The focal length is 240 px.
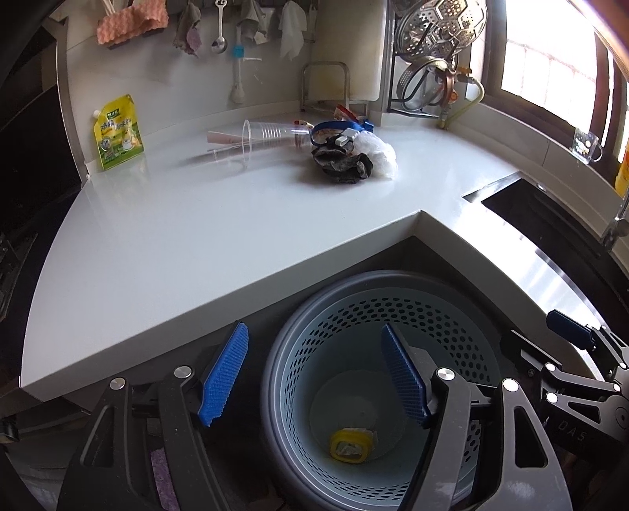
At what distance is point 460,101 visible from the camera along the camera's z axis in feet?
1.780

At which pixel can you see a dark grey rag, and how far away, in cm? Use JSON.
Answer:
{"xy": [342, 165], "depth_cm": 27.2}

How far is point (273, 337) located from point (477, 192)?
363 millimetres

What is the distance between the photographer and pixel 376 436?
0.314 metres

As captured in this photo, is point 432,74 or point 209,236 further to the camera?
point 432,74

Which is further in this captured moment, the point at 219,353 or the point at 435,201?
the point at 435,201

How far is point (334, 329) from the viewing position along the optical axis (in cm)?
30.0

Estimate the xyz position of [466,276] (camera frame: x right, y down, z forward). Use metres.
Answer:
(0.167, 0.015, 0.227)

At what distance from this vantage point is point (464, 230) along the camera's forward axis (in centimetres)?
22.8

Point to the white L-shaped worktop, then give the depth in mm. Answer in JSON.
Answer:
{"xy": [176, 236], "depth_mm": 210}

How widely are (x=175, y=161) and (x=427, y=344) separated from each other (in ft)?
1.733

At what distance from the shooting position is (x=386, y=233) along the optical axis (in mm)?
235

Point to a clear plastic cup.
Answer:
(267, 138)

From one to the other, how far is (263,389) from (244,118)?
68.1cm

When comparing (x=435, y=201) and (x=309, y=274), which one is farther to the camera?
(x=435, y=201)

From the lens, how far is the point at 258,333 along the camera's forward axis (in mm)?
234

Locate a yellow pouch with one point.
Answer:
[118,132]

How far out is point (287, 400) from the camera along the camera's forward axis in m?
0.220

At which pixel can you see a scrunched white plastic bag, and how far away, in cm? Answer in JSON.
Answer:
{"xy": [377, 151], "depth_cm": 28.5}

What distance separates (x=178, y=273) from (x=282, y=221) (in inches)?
4.22

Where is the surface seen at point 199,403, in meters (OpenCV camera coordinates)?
(-0.037, 0.045, 0.062)

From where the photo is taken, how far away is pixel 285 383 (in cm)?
21.2

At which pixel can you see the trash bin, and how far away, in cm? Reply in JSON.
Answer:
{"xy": [377, 393], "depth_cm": 35.8}
